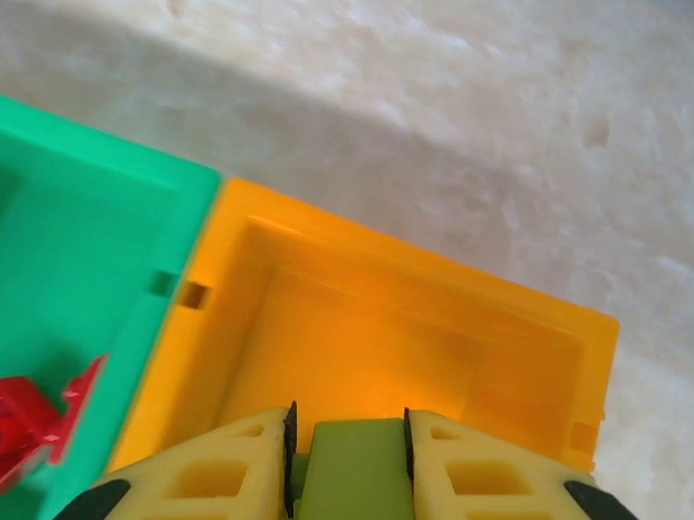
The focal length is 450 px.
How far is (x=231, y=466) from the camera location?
0.227ft

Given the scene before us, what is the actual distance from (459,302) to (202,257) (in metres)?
0.078

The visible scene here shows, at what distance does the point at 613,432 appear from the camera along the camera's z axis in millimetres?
196

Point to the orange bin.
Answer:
[459,317]

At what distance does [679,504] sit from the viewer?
0.193 m

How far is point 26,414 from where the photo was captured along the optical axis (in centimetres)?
16.0

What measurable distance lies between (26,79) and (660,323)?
1.052 ft

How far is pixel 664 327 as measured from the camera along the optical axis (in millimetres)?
206

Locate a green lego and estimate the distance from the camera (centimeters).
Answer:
[352,481], 7.8 centimeters

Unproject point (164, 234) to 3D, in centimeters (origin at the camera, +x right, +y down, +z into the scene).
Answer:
(-5.0, -0.7, 12.2)

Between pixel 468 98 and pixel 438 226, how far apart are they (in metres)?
0.068

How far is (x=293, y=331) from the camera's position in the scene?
0.633 ft

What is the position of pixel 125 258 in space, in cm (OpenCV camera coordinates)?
(-9.7, 0.0, 19.5)

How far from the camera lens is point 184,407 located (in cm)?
12.3

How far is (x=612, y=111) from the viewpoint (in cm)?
22.4

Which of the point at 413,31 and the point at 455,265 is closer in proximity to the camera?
the point at 455,265

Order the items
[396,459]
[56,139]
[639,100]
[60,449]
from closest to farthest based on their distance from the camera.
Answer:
[396,459]
[56,139]
[60,449]
[639,100]

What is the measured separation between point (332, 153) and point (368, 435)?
5.89 inches

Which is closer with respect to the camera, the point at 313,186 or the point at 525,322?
the point at 525,322
